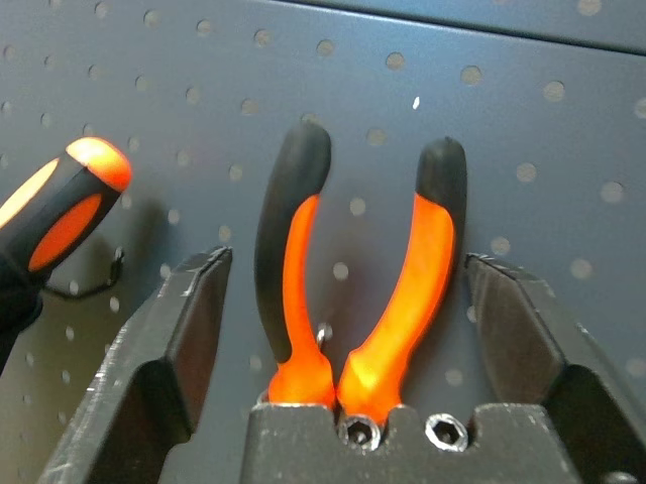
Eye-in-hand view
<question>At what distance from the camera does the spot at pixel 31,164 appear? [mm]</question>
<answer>199 mm.</answer>
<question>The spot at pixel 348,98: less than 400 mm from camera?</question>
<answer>yes</answer>
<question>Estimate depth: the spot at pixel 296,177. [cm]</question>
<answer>Around 11.6 cm.</answer>
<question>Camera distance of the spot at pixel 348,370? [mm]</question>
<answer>It's about 135 mm away.</answer>
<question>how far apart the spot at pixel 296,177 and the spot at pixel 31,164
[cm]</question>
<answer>Looks like 16.2 cm.</answer>
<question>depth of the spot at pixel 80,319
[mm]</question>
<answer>It's about 202 mm away.</answer>
